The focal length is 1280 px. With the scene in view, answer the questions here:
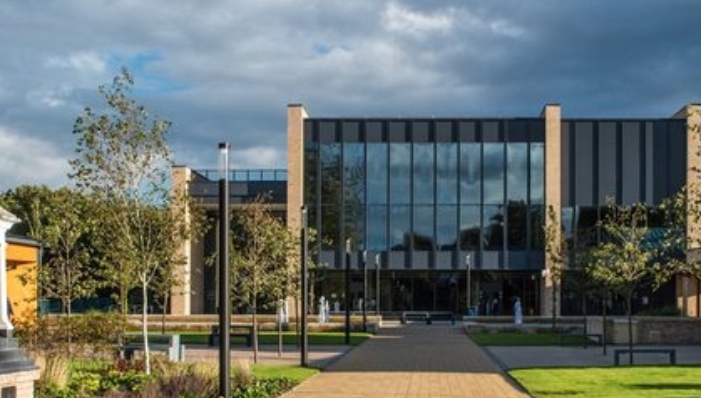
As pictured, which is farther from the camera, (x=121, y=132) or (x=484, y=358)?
(x=484, y=358)

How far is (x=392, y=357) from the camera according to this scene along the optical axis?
1436 inches

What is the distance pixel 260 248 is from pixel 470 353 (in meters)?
11.5

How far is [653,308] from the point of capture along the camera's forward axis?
2801 inches

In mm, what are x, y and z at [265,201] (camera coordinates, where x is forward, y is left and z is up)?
(72065, 4759, -111)

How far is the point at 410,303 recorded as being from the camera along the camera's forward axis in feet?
248

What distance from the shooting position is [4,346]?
50.8ft

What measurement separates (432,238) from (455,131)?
638 centimetres

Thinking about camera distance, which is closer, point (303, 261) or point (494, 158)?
point (303, 261)

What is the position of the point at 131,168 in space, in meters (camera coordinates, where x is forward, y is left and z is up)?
(28.54, 4.84, 0.70)

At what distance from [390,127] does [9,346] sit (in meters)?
59.3

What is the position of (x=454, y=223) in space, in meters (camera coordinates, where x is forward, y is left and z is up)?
(74.48, -6.05, -1.39)

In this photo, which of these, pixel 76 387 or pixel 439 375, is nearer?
pixel 76 387

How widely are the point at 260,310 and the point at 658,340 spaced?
3395 cm

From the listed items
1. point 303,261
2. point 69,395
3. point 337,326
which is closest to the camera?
point 69,395

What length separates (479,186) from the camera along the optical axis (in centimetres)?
7406

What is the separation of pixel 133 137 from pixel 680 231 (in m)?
24.4

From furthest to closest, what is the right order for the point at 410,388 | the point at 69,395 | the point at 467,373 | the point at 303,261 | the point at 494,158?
the point at 494,158 → the point at 303,261 → the point at 467,373 → the point at 410,388 → the point at 69,395

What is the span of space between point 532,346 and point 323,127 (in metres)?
33.2

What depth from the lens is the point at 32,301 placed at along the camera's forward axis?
4040cm

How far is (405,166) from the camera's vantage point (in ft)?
244

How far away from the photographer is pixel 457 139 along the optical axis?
7420cm

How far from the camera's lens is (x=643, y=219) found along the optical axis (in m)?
50.0
